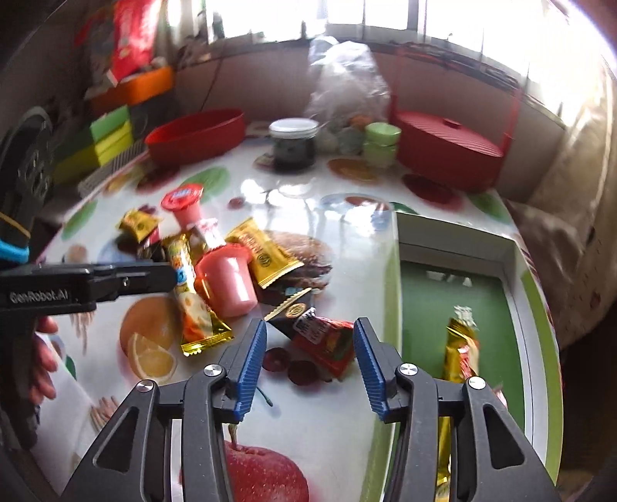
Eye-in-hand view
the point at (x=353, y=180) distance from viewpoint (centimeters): 30.5
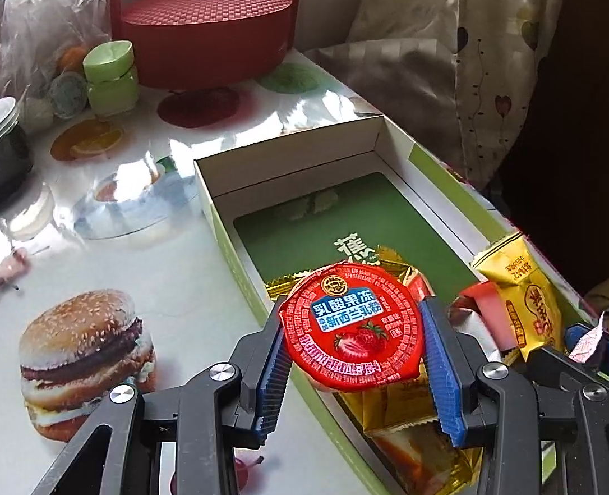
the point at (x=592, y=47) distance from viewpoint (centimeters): 44.9
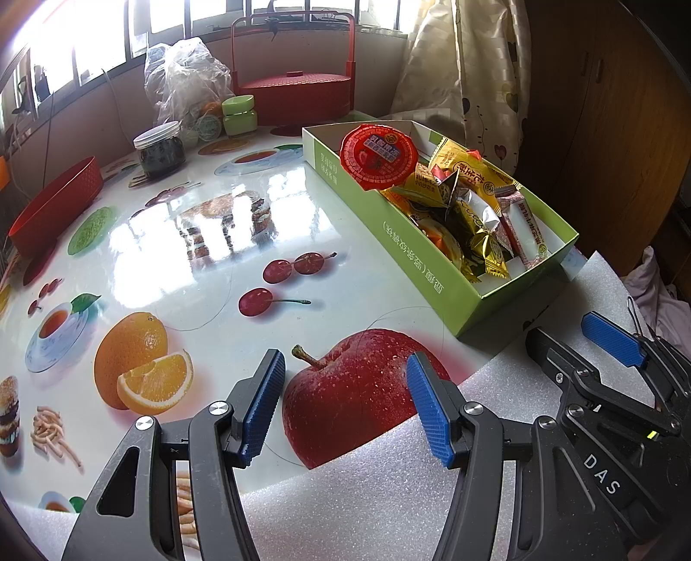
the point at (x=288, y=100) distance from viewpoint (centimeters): 34.0
